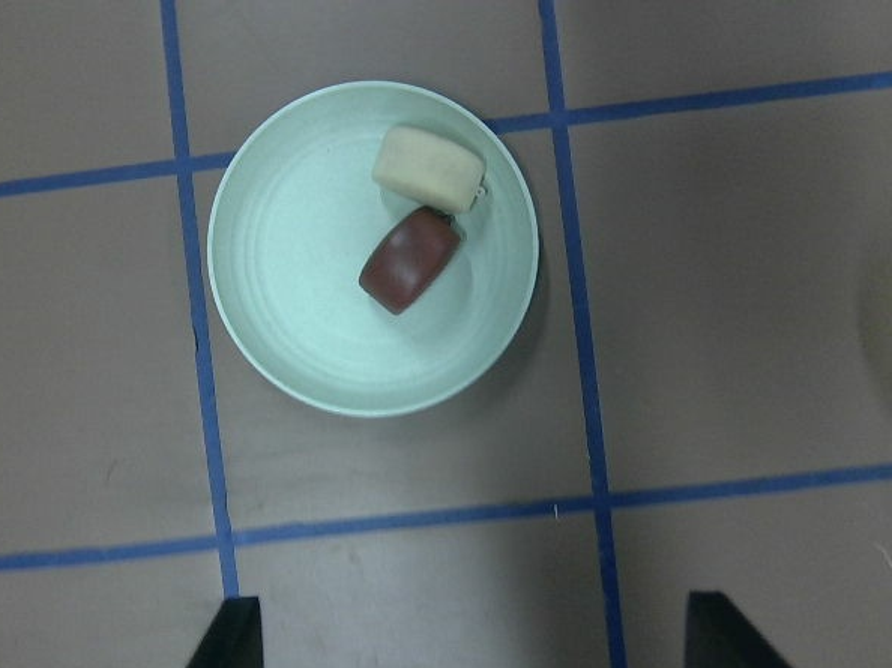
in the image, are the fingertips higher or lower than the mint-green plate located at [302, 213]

lower

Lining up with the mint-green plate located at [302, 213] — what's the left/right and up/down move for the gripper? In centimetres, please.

left 8.4 cm and up 12.2 cm

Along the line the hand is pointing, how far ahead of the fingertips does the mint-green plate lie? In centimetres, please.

29.6 cm

